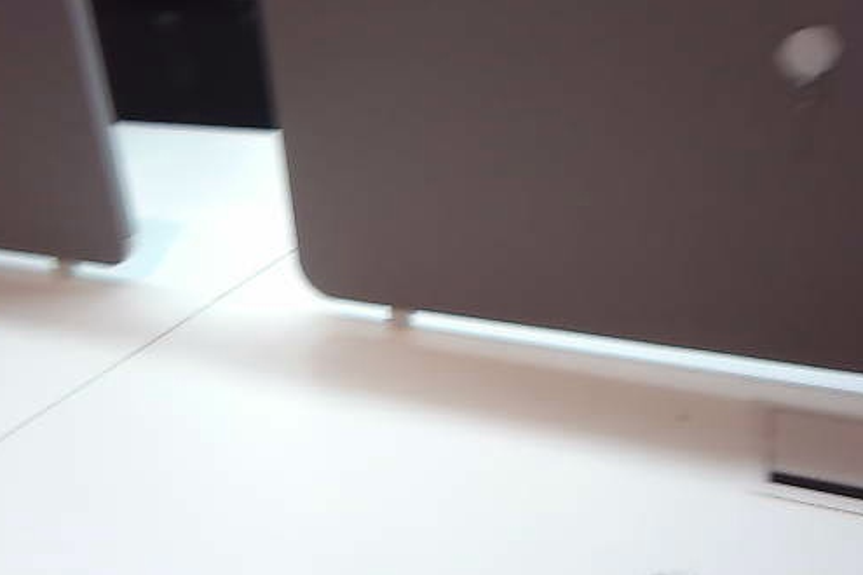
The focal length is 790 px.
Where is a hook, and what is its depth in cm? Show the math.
Pixel: (809, 51)
Edges: (796, 32), (825, 75)
Size in pixels = √((825 − 796)² + (75 − 32)²) = 52 px
True size ≈ 3.4 cm
Distance = focal length × true size ÷ size in pixels = 790 × 3.4 ÷ 52 = 51.7 cm
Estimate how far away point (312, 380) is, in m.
0.650
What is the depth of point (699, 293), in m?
0.607
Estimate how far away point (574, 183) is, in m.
0.609
